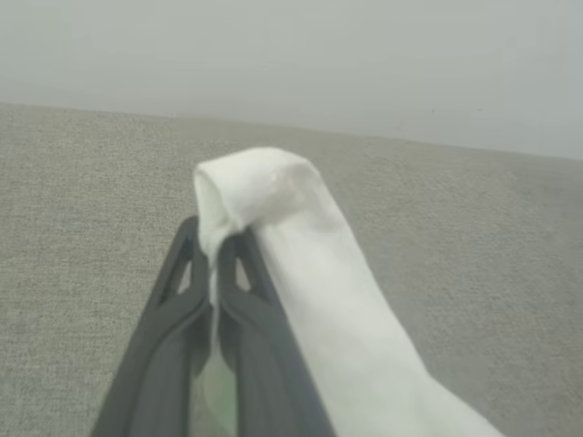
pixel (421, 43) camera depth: 56.9 centimetres
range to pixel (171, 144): 32.9 centimetres
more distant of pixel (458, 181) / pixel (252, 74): Pixel (252, 74)
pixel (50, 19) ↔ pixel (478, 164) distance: 42.6 centimetres
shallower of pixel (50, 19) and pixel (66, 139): Pixel (66, 139)
